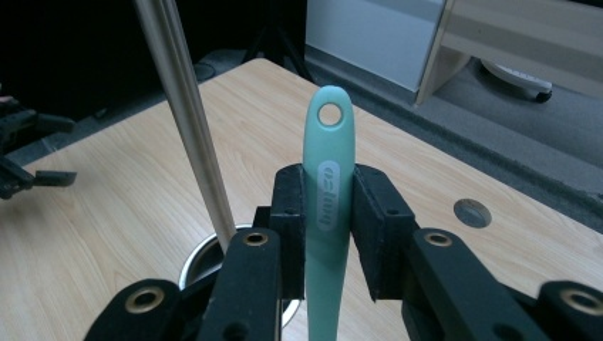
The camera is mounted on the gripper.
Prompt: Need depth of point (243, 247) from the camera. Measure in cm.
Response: Roughly 6.6 cm.

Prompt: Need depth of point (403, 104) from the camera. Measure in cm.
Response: Roughly 156.8 cm.

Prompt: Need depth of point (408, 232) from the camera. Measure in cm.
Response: Roughly 7.4 cm.

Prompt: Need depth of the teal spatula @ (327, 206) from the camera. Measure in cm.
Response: Roughly 10.3 cm.

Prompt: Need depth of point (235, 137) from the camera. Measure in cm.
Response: Roughly 53.3 cm.

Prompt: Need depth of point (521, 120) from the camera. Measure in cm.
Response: Roughly 149.6 cm.

